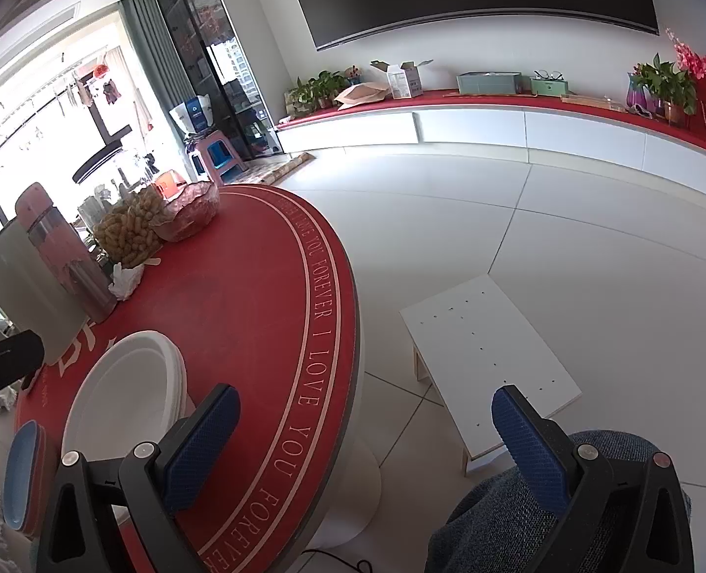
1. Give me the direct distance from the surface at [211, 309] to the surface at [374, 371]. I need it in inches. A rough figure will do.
Around 19 in.
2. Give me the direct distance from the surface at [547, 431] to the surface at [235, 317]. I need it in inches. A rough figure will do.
Around 9 in.
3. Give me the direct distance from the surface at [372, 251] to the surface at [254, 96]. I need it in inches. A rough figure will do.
Around 71 in.
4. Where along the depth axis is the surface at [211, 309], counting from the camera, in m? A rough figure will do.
Around 0.25 m.
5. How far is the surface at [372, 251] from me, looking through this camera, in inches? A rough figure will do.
Around 39 in.
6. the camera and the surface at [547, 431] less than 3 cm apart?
No.
